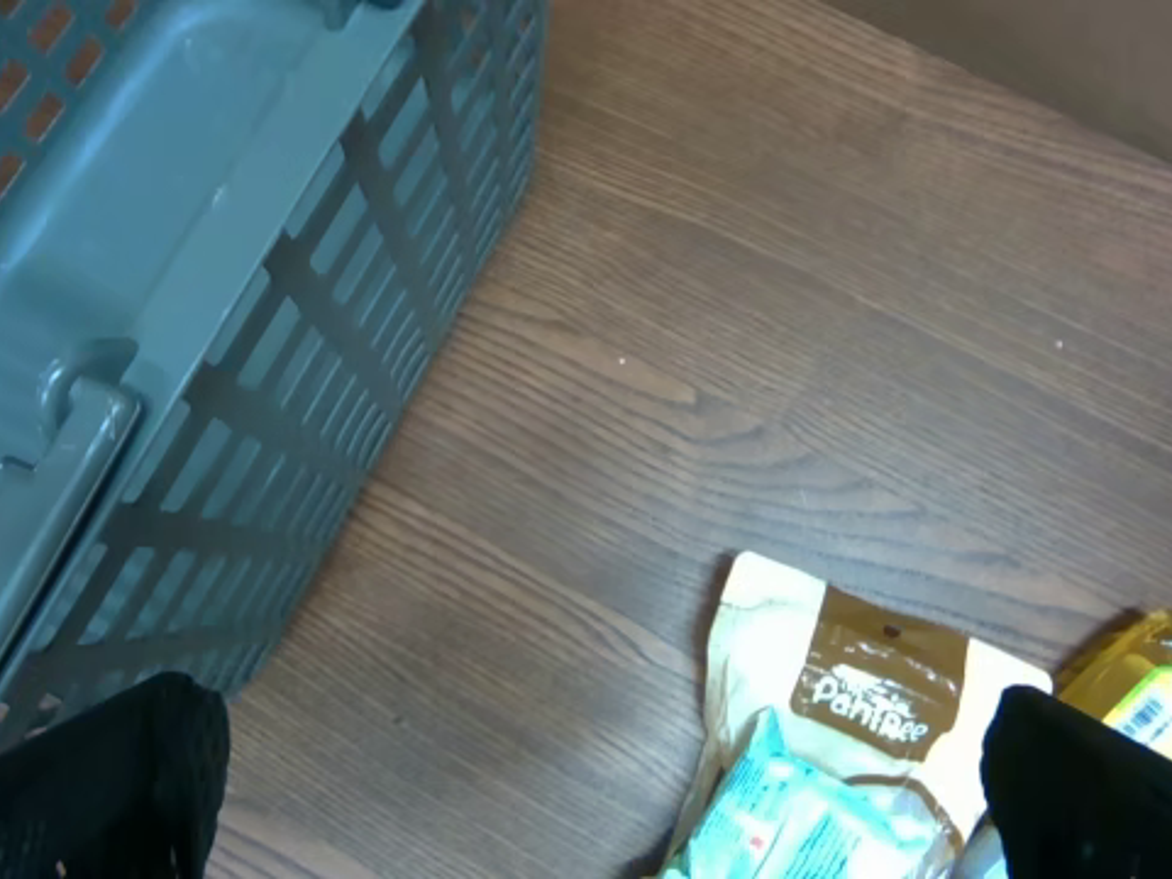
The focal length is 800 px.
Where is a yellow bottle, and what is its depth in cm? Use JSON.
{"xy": [1170, 684], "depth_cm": 35.5}
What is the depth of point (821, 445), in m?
0.42
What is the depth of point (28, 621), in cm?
15.7
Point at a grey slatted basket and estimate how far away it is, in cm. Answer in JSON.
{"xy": [167, 196], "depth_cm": 42.0}
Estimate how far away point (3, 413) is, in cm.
39.4
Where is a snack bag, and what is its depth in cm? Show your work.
Pixel: (872, 687)
Opposite edges: (707, 714), (978, 818)
Size in the image = √((978 − 707)² + (818 − 714)²) = 290 px
True size ≈ 12.6 cm
Depth = focal length × true size / size in the image = 800 × 12.6 / 290 = 34.8 cm
